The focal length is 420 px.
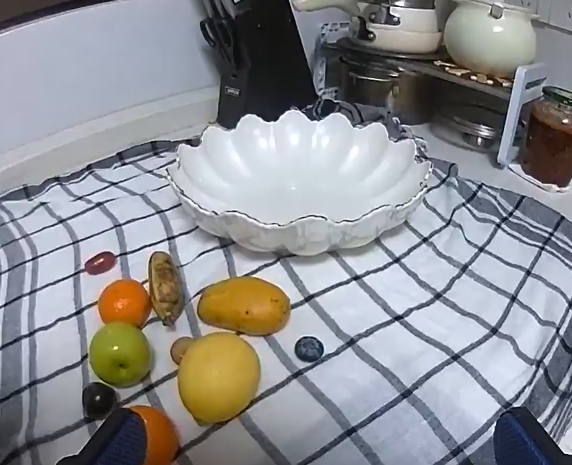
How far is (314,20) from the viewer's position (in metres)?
0.734

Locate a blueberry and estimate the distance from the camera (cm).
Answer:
[311, 348], 30.9 cm

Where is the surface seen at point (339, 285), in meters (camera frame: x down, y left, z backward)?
(0.049, -0.049, -0.384)

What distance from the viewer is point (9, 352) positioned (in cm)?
31.8

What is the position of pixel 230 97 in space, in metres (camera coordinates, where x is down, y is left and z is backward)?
(-0.230, 0.095, -0.691)

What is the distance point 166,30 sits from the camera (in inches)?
25.09

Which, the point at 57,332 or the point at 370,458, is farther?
the point at 57,332

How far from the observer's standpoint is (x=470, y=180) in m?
0.534

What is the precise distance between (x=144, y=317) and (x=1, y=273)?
0.752 feet

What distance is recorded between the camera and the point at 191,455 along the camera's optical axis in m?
0.247

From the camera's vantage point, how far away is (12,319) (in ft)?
1.155

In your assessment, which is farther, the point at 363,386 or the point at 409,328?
the point at 409,328

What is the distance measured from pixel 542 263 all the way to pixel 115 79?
669 mm

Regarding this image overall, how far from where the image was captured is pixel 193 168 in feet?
1.604

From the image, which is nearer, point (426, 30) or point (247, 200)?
point (247, 200)

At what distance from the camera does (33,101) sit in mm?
557

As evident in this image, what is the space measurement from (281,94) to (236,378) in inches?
21.66

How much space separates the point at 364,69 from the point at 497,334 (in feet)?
1.782
